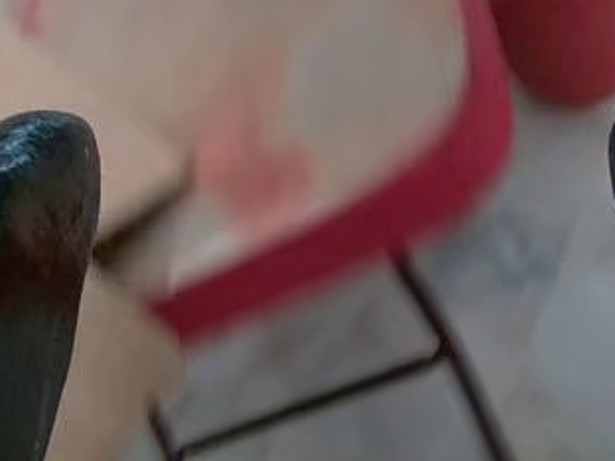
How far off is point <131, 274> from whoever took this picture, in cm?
16.0 cm

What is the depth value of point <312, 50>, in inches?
6.7 in

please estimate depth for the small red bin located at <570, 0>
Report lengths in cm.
74.9 cm

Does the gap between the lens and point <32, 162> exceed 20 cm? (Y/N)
N

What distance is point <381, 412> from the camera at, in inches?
33.3 in

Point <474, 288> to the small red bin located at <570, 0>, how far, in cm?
30.8 cm

